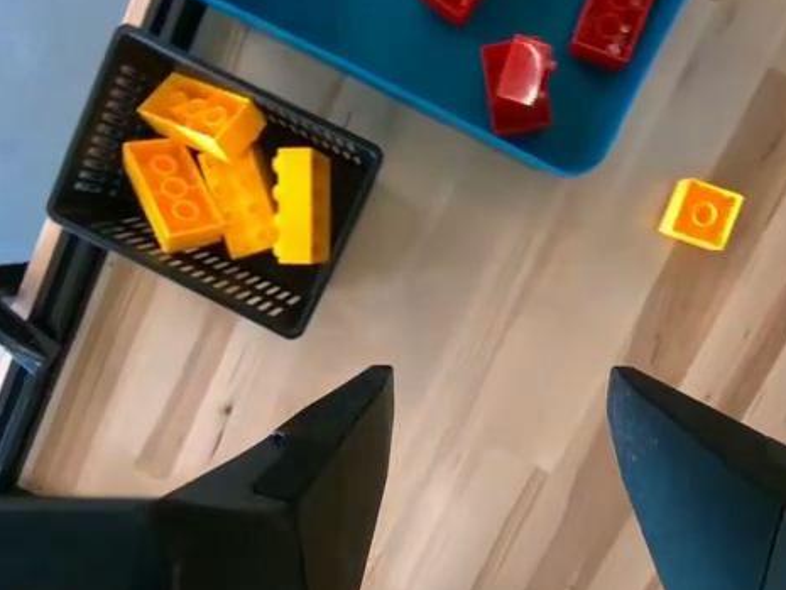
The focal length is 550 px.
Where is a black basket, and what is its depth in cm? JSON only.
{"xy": [266, 291], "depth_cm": 32.6}
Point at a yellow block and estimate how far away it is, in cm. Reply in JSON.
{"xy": [203, 115], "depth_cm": 29.9}
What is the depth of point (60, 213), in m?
0.292
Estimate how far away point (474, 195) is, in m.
0.335
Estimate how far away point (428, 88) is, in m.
0.328
